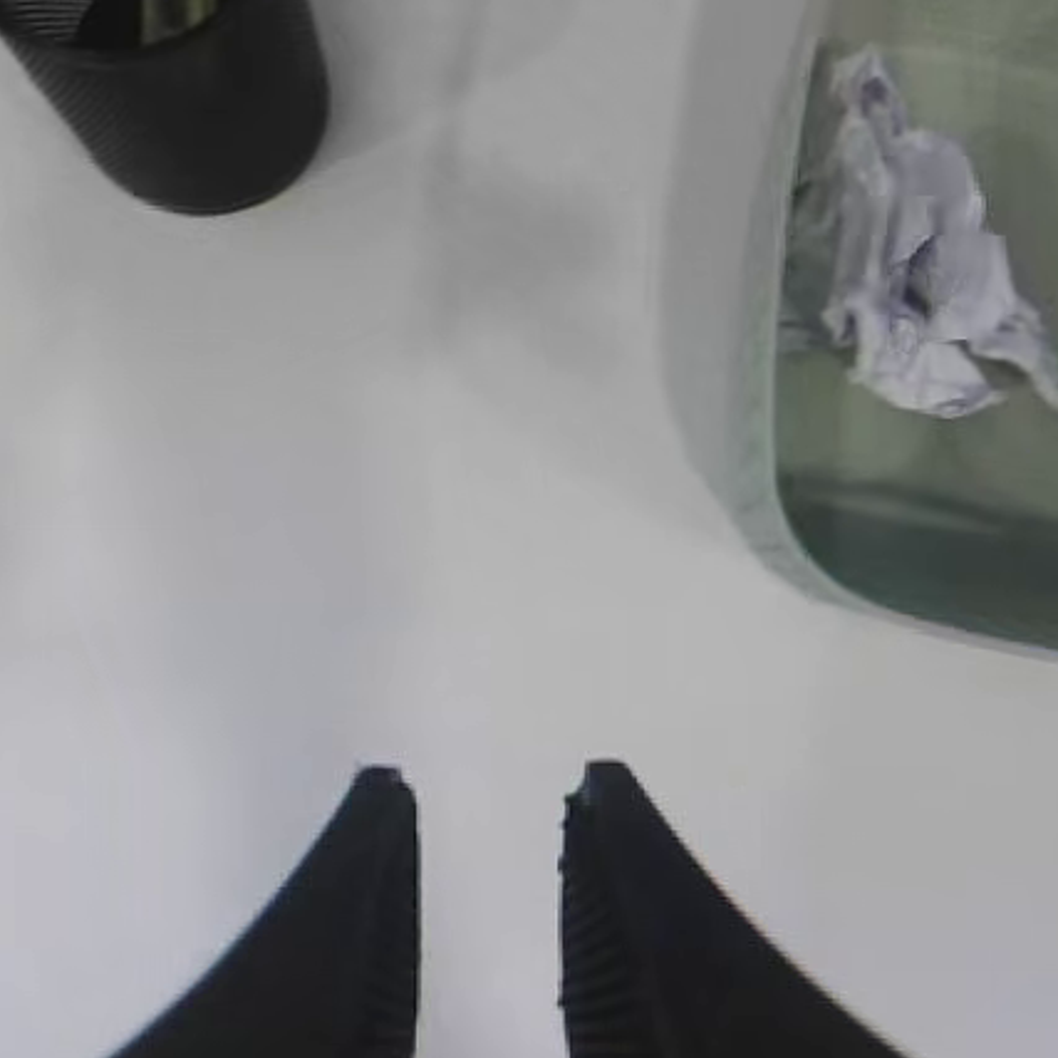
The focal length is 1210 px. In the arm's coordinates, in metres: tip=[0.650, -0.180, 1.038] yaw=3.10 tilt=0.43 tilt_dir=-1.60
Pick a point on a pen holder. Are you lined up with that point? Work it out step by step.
Pen holder: at (196, 110)
Where the gripper would land: (473, 631)
Offset right in the image ≈ -0.069 m
Offset up in the image ≈ 0.134 m
Image right, in the arm's axes = (cos(yaw), sin(yaw)) = (cos(3.10), sin(3.10)) = (-0.999, 0.042)
Image up, in the arm's axes = (-sin(yaw), cos(yaw)) = (-0.042, -0.999)
Move = offset right * image right + offset up * image up = -0.069 * (-0.999, 0.042) + 0.134 * (-0.042, -0.999) = (0.063, -0.137) m
Target = tip + move = (0.650, -0.180) + (0.063, -0.137) = (0.713, -0.317) m
Distance to move = sqrt(0.063^2 + (-0.137)^2) = 0.151 m
Lined up (within 0.02 m)? 0.151 >= 0.02, so no
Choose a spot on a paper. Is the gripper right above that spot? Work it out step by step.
Paper: at (925, 246)
Where the gripper would land: (473, 631)
Offset right in the image ≈ 0.119 m
Offset up in the image ≈ 0.105 m
Image right, in the arm's axes = (cos(yaw), sin(yaw)) = (cos(3.10), sin(3.10)) = (-0.999, 0.042)
Image up, in the arm's axes = (-sin(yaw), cos(yaw)) = (-0.042, -0.999)
Move = offset right * image right + offset up * image up = 0.119 * (-0.999, 0.042) + 0.105 * (-0.042, -0.999) = (-0.123, -0.100) m
Target = tip + move = (0.650, -0.180) + (-0.123, -0.100) = (0.527, -0.280) m
Distance to move = sqrt((-0.123)^2 + (-0.100)^2) = 0.159 m
Lined up (within 0.02 m)? 0.159 >= 0.02, so no
